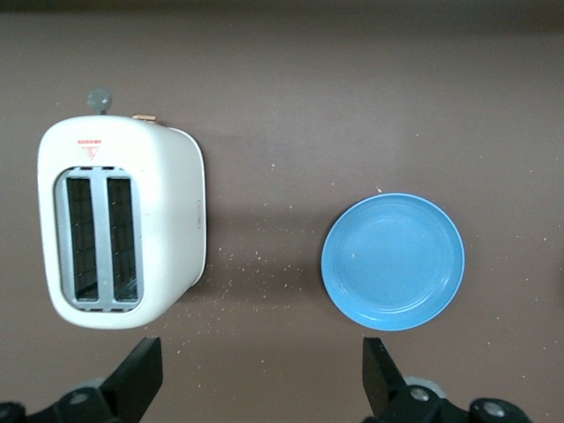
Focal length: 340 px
Operator: From the wrist cam's point of view, where is the white toaster near (x=120, y=180) relative to the gripper's aim, horizontally and vertically?
Robot: 15.9 cm left / 8.2 cm up
Operator: I need to line up with the blue plate near (x=392, y=256). How far sideways?
Robot: 16.6 cm right
Operator: Would the blue plate near (x=392, y=256) remain out ahead of the end effector after it moves 17 cm forward? Write 1 for yes and 0 for no.
Robot: 1
Operator: I need the approach-axis distance from the fingertips to the white toaster near (x=120, y=180).
Robot: 19.3 cm
